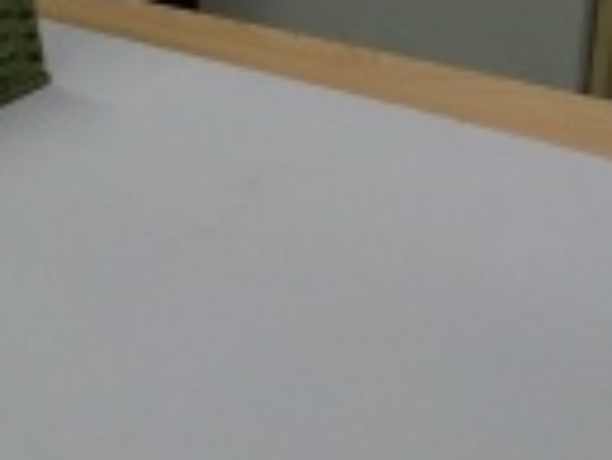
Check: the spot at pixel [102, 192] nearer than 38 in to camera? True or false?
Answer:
True.
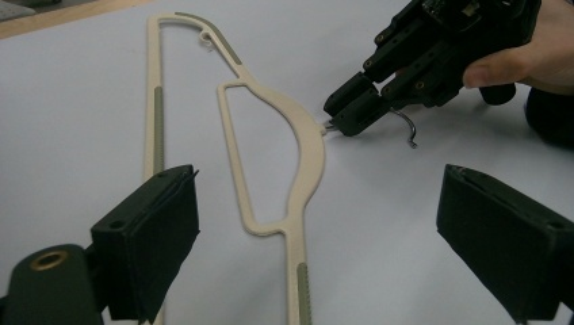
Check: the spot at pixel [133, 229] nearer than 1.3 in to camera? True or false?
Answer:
False.
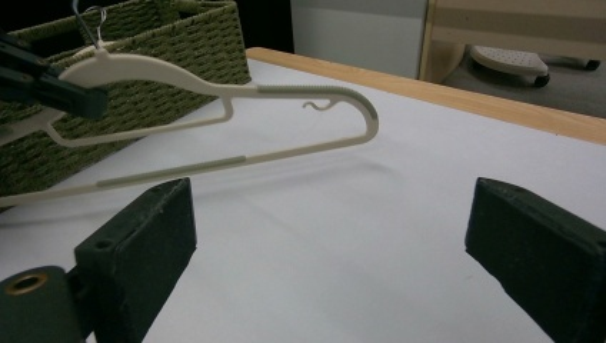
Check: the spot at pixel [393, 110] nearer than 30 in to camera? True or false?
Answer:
True.
